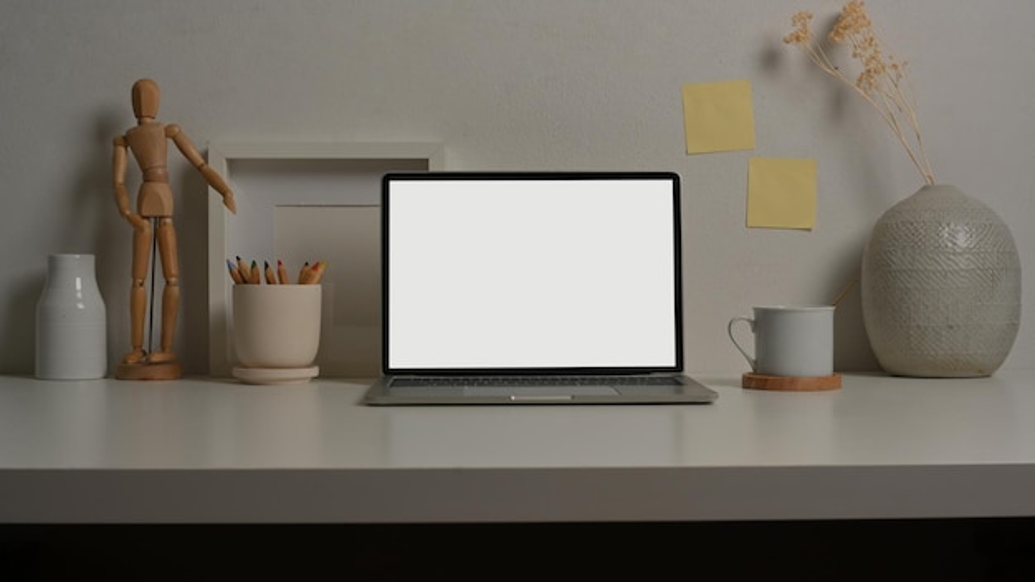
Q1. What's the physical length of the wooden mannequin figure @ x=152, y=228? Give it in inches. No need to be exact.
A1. 12 in.

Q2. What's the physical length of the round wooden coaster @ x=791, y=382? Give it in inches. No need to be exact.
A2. 4 in.

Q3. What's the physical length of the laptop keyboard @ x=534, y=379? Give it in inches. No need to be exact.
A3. 11 in.

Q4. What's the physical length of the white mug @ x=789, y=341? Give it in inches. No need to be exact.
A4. 4 in.

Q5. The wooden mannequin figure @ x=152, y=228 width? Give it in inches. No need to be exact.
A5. 4 in.

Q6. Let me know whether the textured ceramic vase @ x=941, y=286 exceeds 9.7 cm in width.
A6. Yes.

